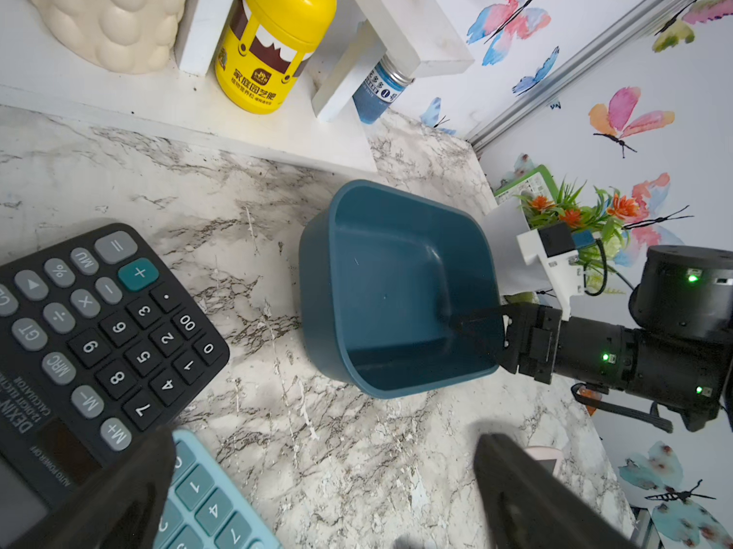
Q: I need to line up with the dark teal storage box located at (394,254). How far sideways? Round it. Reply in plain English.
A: Estimate: 0.08 m to the right.
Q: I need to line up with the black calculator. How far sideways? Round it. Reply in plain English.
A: Estimate: 0.14 m to the left.
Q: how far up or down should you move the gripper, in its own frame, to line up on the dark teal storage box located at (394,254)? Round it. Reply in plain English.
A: Move the gripper 0.07 m down.
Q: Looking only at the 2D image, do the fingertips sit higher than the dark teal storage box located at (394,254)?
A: No.
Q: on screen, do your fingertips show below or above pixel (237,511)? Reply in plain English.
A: In the picture, the fingertips are above pixel (237,511).
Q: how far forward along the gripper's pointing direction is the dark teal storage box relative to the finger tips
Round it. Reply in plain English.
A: It's 0.28 m.
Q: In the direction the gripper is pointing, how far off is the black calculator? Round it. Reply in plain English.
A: The black calculator is 0.08 m ahead.
